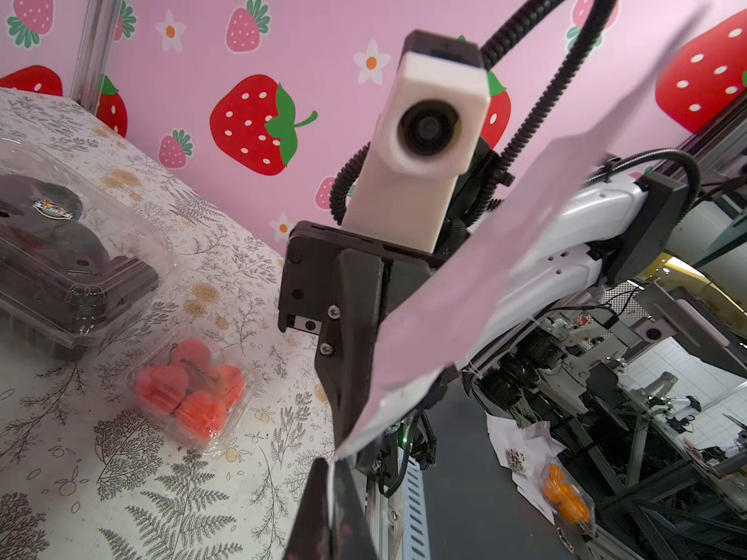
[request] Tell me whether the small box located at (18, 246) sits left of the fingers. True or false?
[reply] true
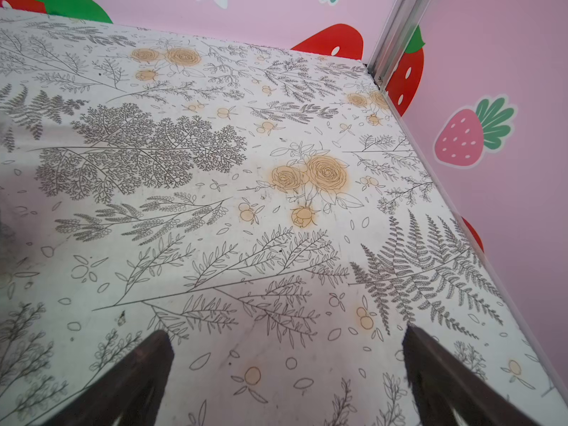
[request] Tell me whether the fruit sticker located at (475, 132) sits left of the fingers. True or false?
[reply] false
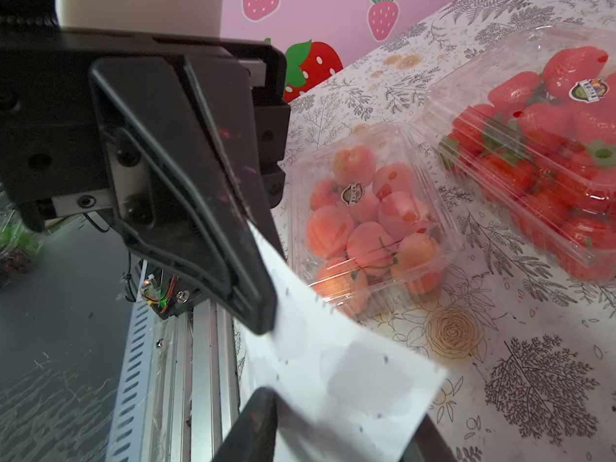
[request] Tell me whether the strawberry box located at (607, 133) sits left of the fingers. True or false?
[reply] false
